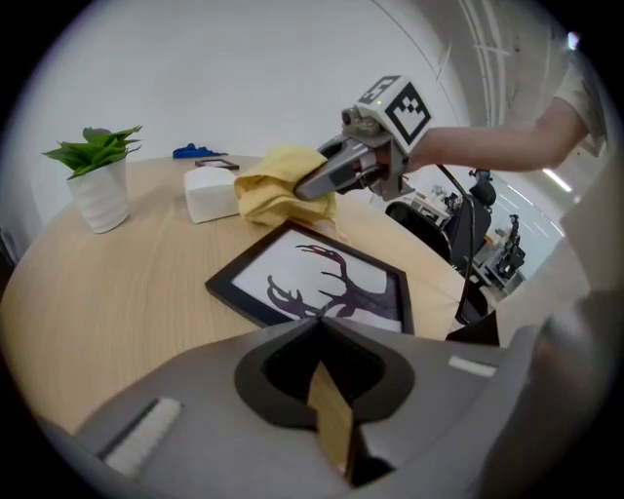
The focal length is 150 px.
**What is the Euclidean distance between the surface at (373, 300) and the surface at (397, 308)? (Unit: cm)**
3.3

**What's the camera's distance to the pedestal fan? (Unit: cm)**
Pedestal fan not visible.

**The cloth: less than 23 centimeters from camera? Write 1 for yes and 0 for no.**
1

